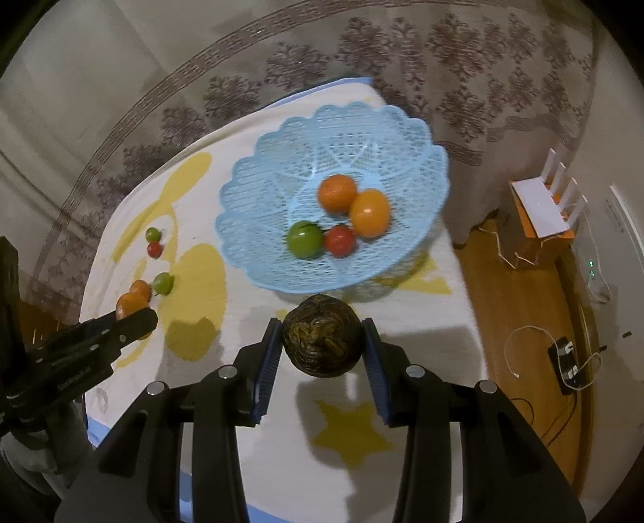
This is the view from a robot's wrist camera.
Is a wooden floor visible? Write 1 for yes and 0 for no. 1
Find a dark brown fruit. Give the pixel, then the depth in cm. [321, 336], 10.4 cm
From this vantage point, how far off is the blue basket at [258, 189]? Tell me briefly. Maybe 26.1 cm.
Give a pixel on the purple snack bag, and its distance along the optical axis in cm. This photo doesn't show any purple snack bag.
